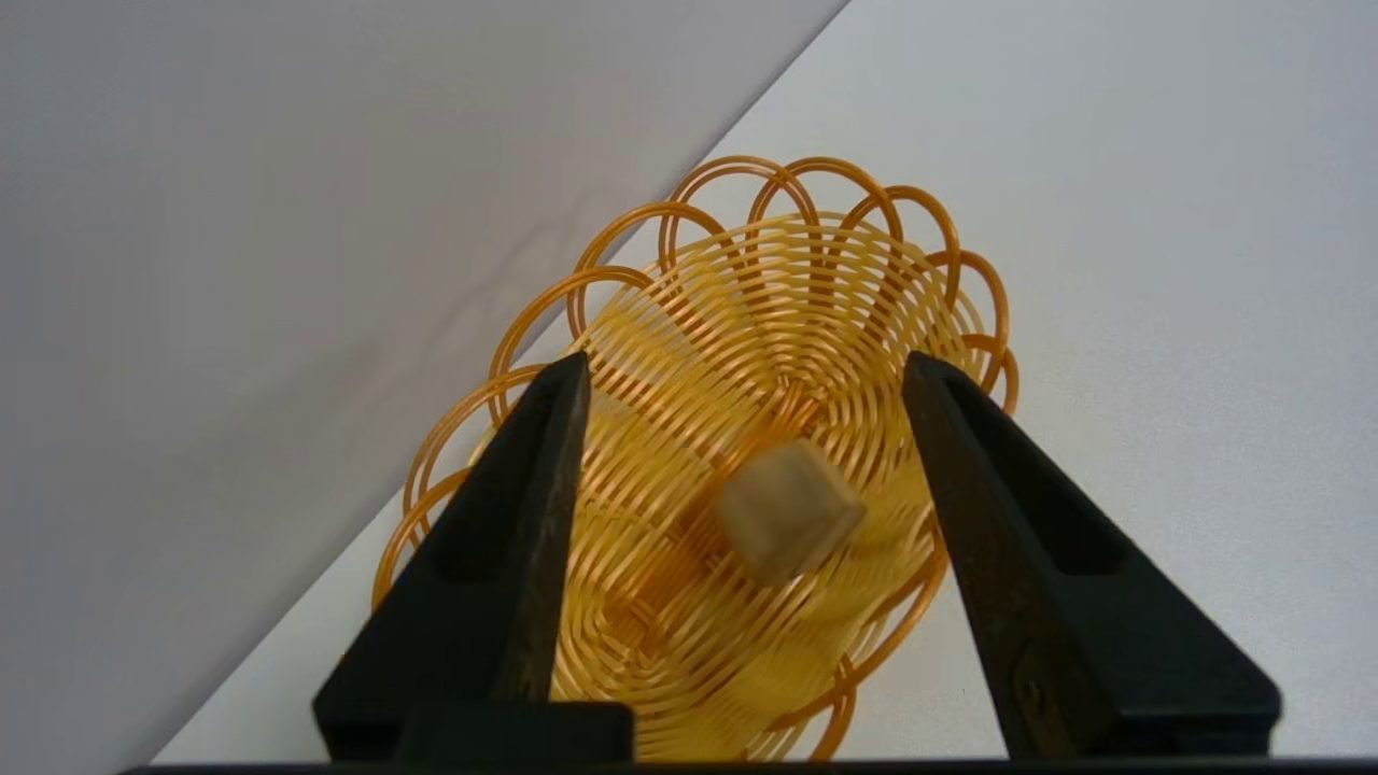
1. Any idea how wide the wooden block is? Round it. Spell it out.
Three centimetres
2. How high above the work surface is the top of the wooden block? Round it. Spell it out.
Three centimetres
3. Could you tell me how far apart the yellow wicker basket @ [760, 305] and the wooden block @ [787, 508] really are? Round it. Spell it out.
Six centimetres
